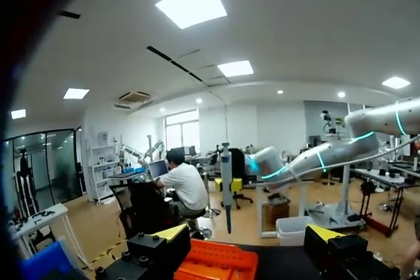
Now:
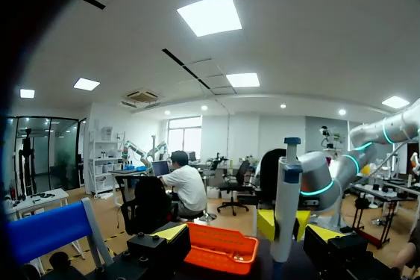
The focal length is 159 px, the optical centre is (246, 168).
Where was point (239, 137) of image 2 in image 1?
[237, 127]
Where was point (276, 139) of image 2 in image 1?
[275, 126]
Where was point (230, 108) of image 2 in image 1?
[226, 99]
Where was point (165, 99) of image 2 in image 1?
[158, 97]
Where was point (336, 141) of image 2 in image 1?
[338, 125]
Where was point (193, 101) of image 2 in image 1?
[187, 96]
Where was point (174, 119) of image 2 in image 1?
[171, 115]
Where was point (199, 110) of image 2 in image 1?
[194, 104]
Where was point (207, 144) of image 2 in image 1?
[206, 137]
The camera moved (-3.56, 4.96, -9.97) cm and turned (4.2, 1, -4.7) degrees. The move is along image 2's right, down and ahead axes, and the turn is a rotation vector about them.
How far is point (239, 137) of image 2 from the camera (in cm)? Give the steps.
Same point in image 1: (237, 127)
Lens distortion: small
With the camera's turn undone = (237, 127) rotated by (-4.2, -1, 4.7) degrees = (237, 138)
Shift in x = 237 - 239 = -2 px, too small to triangulate
Depth: about 528.4 cm
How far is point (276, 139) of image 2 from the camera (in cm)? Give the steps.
Same point in image 1: (275, 126)
Lens distortion: small
With the camera's turn undone = (275, 126) rotated by (-4.2, -1, 4.7) degrees = (275, 141)
Shift in y = 141 - 139 = 2 px, too small to triangulate
Depth: about 519.0 cm
